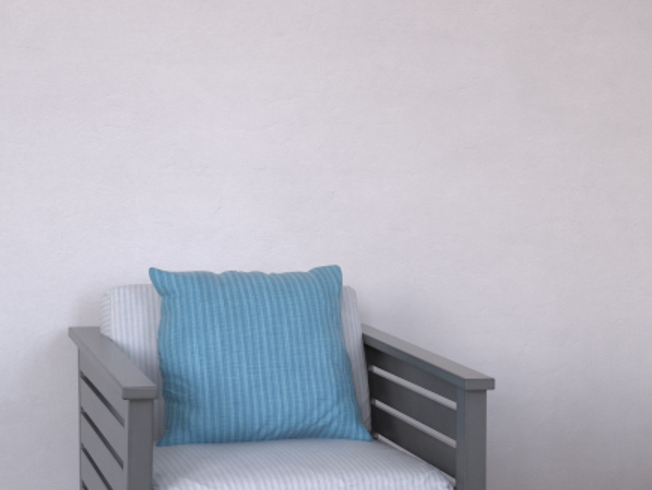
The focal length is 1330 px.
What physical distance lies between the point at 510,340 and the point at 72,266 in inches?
51.9

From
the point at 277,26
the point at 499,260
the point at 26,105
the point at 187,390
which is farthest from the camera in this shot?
the point at 499,260

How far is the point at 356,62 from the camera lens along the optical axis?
372 centimetres

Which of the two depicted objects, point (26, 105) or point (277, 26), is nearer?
point (26, 105)

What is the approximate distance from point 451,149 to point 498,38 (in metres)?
0.37

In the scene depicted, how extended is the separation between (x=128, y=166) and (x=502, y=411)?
1.32 meters

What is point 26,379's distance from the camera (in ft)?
11.1

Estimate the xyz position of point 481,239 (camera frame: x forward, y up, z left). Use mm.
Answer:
(3894, 17, -452)

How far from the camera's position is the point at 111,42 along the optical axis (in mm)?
3440

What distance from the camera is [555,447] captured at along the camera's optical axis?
13.1ft

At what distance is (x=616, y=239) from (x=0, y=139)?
1.88 meters

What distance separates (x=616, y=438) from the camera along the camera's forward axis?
4.09 m

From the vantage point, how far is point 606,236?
4068mm

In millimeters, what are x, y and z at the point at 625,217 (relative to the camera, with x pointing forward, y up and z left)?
(4093, 86, -915)

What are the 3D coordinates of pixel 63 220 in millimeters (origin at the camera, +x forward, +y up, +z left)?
(3403, 64, 672)

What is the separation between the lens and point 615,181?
13.4ft

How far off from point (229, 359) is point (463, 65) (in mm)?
1269

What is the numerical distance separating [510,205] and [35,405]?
1484 mm

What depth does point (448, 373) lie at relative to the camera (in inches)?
115

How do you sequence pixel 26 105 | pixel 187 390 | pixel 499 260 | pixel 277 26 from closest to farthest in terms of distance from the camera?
pixel 187 390, pixel 26 105, pixel 277 26, pixel 499 260

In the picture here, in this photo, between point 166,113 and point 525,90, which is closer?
point 166,113

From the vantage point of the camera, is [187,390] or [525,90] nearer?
[187,390]

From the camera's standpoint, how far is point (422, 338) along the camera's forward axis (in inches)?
151
